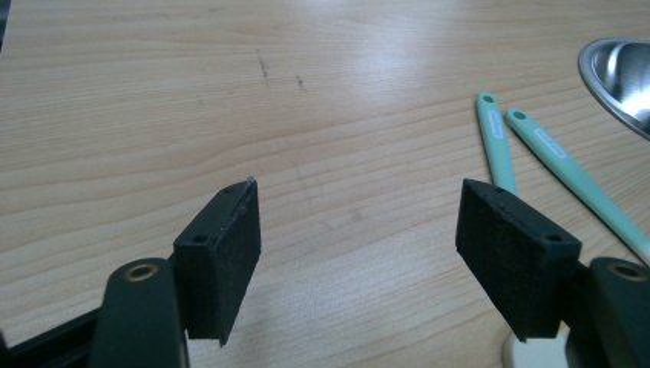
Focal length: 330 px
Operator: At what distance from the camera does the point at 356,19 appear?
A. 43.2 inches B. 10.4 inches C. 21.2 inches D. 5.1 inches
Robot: B.
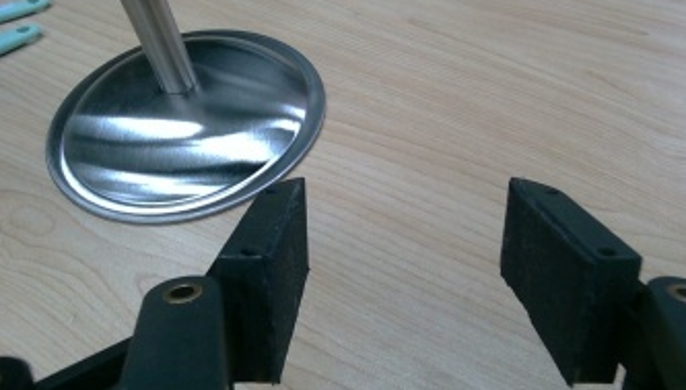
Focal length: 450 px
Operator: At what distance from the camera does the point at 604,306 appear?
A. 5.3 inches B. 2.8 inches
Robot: B.
